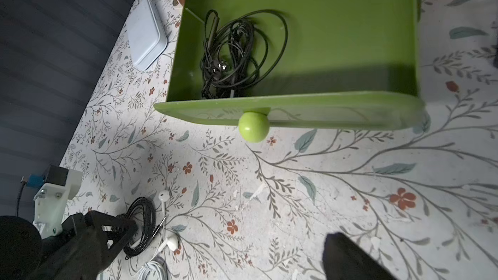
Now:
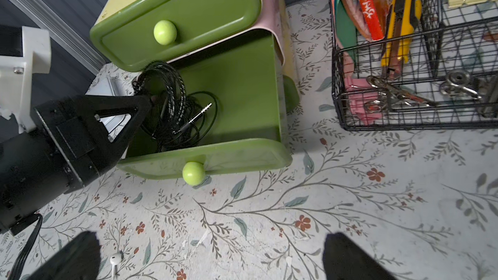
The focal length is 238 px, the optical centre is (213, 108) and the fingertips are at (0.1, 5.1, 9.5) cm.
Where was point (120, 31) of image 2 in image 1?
out of view
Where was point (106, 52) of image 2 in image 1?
out of view
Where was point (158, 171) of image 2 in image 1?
[205, 116]
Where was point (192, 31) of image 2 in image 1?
out of view
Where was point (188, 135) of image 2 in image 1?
[245, 72]
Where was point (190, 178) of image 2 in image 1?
[248, 132]
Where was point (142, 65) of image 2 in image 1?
out of view
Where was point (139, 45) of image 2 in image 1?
out of view
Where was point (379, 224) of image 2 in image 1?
out of view
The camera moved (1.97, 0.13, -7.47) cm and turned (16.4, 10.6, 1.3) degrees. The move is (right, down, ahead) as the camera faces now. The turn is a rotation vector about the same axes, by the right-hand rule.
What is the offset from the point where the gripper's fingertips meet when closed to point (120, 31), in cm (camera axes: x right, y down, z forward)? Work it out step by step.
Match in image 1: out of view, so can't triangulate
Estimated depth ~ 27.3 cm
Right of the camera ~ -10.6 cm
Down from the camera ~ -8.2 cm
From the fingertips = (right, down, depth) - fingertips = (-10.6, -8.2, 27.3) - (0.1, 5.1, 9.5) = (-10.7, -13.3, 17.8) cm
Between the fingers? no
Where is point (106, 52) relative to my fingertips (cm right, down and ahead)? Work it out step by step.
Match in image 1: out of view, so can't triangulate
Estimated depth ~ 29.2 cm
Right of the camera ~ -13.1 cm
Down from the camera ~ -6.4 cm
From the fingertips = (right, down, depth) - fingertips = (-13.1, -6.4, 29.2) - (0.1, 5.1, 9.5) = (-13.2, -11.5, 19.7) cm
Between the fingers? no
